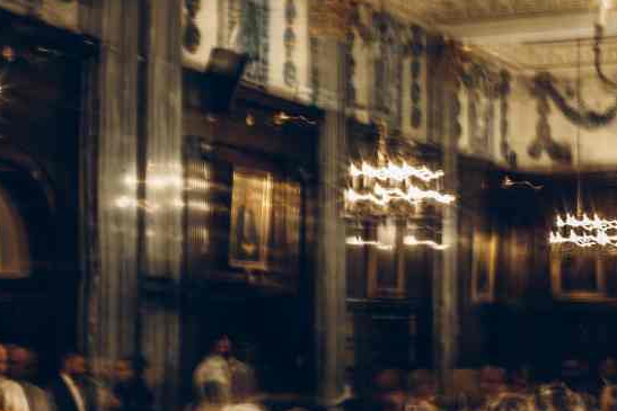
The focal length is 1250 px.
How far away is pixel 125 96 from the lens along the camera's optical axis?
871 centimetres

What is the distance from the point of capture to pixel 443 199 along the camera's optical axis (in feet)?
36.5

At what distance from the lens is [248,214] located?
9.96m

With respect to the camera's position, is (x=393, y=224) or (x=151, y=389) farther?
(x=393, y=224)

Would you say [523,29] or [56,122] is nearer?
[56,122]

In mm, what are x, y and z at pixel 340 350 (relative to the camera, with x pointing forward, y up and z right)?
(10737, -1261, 273)

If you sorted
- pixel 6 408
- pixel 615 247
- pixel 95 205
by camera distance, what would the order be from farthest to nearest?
pixel 615 247
pixel 95 205
pixel 6 408

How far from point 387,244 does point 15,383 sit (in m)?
4.58

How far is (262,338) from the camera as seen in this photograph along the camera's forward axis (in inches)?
398

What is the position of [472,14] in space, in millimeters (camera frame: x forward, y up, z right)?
(11492, 1747, 1495)

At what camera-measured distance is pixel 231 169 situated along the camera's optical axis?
32.2 ft

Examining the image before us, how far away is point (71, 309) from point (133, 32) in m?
2.01

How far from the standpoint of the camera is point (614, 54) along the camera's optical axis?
35.1 ft

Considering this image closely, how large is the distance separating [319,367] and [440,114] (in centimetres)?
247

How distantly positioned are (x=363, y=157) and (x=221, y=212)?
1.92 metres

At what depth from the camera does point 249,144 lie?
32.9ft

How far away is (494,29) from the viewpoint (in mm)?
11562

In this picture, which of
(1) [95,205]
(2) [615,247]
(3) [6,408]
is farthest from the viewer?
(2) [615,247]

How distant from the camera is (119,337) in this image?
27.7ft

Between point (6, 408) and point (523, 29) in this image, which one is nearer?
point (6, 408)

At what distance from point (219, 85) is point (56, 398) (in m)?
2.86

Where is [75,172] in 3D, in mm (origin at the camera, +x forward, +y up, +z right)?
(8365, 216, -1562)

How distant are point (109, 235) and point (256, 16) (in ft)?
8.32
